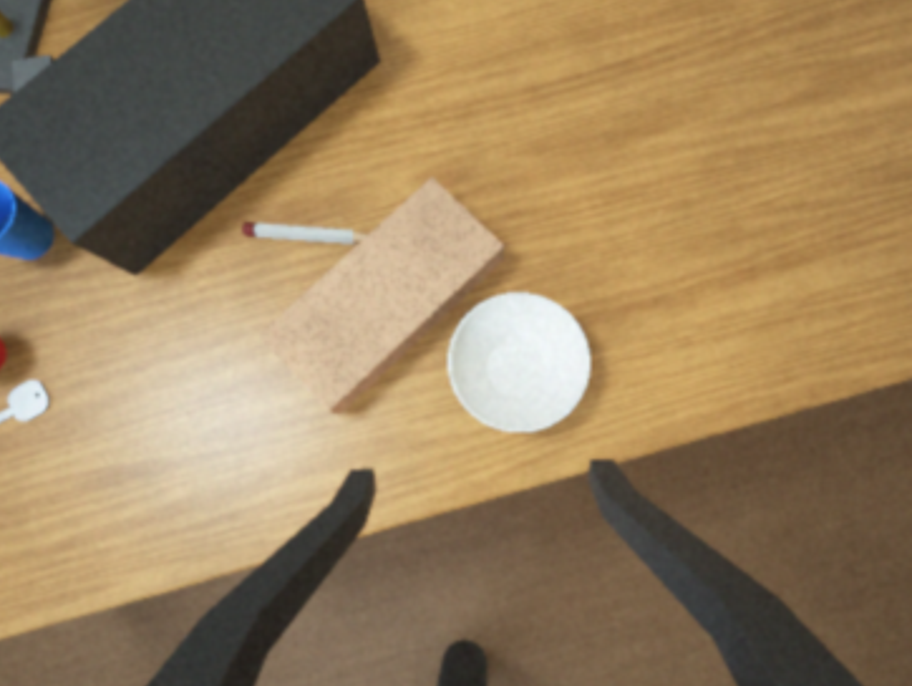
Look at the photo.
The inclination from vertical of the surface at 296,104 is 0 deg.
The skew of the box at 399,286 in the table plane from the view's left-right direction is 44 deg.
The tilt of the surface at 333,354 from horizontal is 0 deg.
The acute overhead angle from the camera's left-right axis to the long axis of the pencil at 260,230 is 5 deg.
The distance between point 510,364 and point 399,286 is 9 cm.
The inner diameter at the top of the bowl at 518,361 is 8 cm.
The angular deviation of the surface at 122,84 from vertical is 90 deg.
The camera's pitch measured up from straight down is 13 deg.
